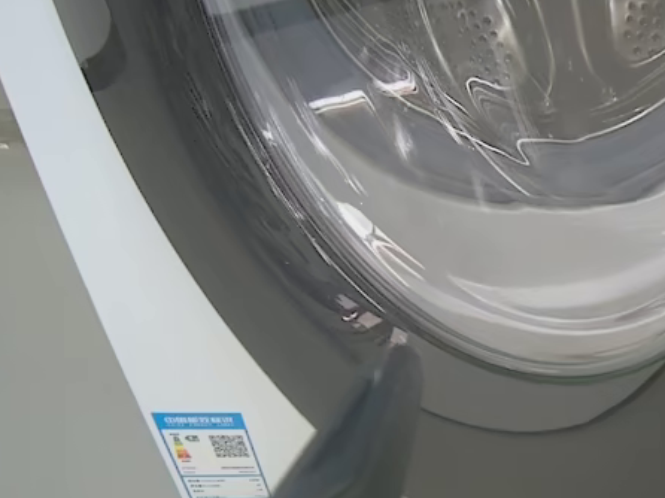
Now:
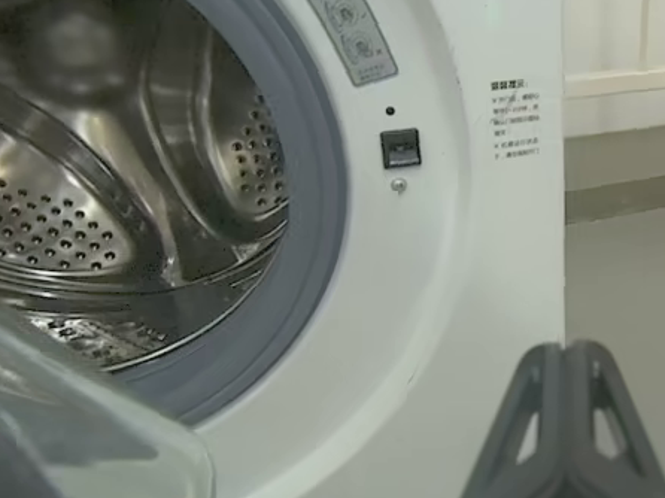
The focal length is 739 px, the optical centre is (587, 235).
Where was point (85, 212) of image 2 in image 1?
[498, 31]
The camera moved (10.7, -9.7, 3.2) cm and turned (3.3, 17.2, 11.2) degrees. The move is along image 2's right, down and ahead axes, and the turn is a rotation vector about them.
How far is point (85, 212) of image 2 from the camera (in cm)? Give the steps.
Match in image 1: (498, 31)
Lens distortion: too large to triangulate
Depth ≈ 63.3 cm
